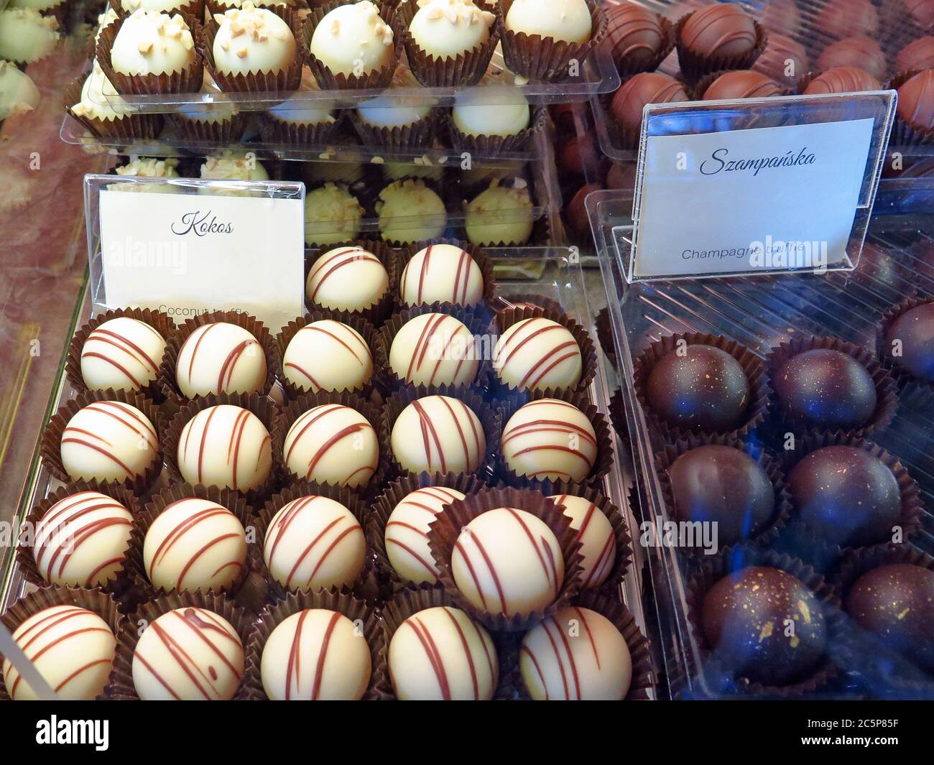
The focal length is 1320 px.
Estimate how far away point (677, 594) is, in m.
0.331
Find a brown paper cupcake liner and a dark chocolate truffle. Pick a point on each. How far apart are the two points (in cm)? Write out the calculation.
Brown paper cupcake liner: pixel (741, 683), depth ≈ 30.9 cm
Dark chocolate truffle: pixel (765, 625), depth ≈ 30.8 cm
Difference in the image plane ≈ 1.5 cm
Depth difference = 30.9 − 30.8 = 0.1 cm
Distance = √(difference in the image plane² + depth difference²) = √(1.5² + 0.1²) = 1.5 cm
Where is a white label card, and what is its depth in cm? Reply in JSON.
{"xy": [751, 199], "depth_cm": 37.7}
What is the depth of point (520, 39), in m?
0.414
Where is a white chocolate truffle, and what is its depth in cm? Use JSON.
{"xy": [187, 658], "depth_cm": 30.8}
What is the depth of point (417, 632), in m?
0.311
